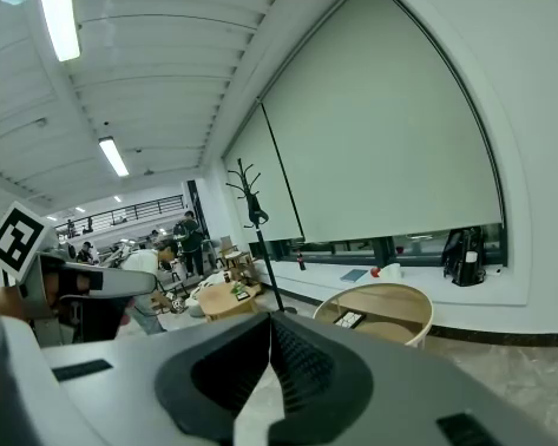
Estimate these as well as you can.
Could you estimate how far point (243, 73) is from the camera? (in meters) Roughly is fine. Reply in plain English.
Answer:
From where the picture was taken, point (243, 73) is about 1.7 meters away.
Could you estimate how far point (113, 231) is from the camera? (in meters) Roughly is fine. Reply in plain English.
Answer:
From where the picture was taken, point (113, 231) is about 4.1 meters away.
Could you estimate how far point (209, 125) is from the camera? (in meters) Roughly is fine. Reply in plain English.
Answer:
From where the picture was taken, point (209, 125) is about 2.7 meters away.
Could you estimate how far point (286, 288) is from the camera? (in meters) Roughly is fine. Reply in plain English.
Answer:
From where the picture was taken, point (286, 288) is about 2.3 meters away.
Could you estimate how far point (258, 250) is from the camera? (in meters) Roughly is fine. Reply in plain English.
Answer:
From where the picture was taken, point (258, 250) is about 3.5 meters away.
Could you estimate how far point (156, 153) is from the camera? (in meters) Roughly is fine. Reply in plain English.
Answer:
From where the picture was taken, point (156, 153) is about 2.8 meters away.
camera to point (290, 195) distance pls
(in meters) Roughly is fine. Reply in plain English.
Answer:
The estimated depth of point (290, 195) from the camera is 2.0 meters.
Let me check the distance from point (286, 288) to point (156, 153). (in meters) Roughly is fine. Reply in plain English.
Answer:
The direct distance between point (286, 288) and point (156, 153) works out to 3.3 meters.
